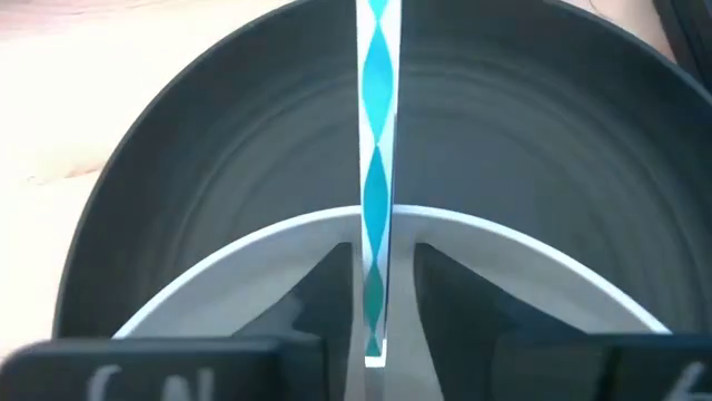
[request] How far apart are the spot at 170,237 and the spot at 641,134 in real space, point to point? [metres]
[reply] Approx. 0.19 metres
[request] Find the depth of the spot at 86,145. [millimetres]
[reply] Approx. 171 millimetres
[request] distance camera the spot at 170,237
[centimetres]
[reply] Approx. 15 centimetres
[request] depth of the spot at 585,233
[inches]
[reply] Approx. 6 inches
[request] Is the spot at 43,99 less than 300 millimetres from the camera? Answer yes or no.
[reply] Yes
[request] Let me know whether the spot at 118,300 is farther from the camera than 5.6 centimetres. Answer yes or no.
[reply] Yes
